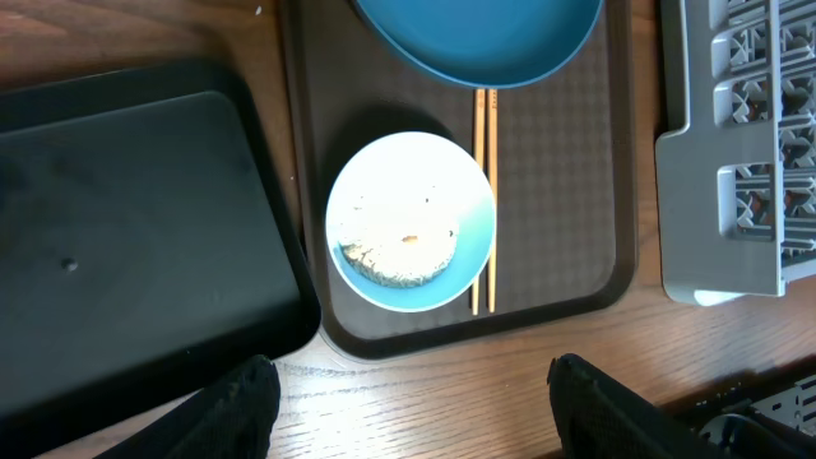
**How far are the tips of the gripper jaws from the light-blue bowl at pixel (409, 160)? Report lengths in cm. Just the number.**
21.5

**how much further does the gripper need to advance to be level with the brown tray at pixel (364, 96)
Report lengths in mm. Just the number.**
251

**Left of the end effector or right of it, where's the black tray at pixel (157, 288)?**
left

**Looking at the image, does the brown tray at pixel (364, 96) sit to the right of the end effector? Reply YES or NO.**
NO

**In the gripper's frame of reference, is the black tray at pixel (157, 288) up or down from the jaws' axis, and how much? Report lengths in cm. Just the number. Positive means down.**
8.2

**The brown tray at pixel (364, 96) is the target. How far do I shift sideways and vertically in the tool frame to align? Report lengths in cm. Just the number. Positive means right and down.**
-3.5, -2.6

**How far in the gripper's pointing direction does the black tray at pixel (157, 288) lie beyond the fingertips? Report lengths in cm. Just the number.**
15.7

